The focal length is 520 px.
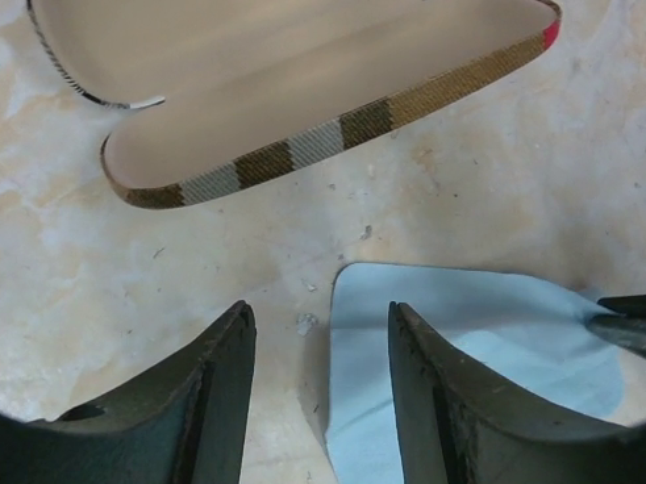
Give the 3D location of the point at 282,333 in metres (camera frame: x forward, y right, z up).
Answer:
(0.198, -0.016, -0.035)

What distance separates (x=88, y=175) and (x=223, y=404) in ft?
0.384

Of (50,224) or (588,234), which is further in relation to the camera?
(588,234)

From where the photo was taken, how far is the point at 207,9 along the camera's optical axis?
0.192 meters

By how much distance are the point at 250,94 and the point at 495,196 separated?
0.109 meters

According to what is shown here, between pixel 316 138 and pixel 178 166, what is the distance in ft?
0.130

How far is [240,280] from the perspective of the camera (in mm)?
195

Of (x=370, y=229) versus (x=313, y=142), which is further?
(x=370, y=229)

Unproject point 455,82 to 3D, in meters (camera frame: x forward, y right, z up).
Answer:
(0.157, 0.040, 0.048)

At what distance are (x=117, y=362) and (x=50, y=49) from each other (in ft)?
0.350

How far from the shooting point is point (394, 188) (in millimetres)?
208

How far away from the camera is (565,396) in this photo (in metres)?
0.224

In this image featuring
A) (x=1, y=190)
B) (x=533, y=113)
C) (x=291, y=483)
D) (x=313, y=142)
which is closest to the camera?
(x=313, y=142)

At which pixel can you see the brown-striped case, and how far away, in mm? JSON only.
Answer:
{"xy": [286, 53], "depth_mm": 199}

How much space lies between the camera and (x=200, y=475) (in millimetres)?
86

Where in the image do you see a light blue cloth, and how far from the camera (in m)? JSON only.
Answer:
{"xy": [483, 308], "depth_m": 0.216}

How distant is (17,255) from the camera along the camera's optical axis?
0.178m

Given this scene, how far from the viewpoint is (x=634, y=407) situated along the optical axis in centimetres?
23.3

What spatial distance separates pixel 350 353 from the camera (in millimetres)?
204
